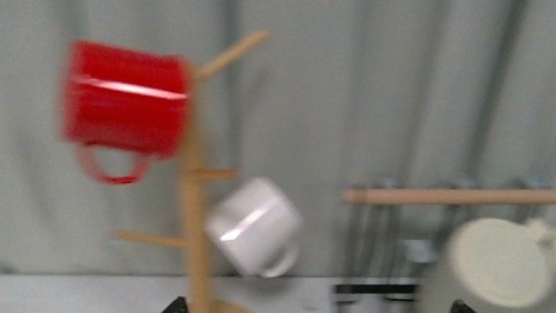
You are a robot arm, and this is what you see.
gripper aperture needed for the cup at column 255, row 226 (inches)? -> 2.8
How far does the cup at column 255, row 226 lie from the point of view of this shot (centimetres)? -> 39.7
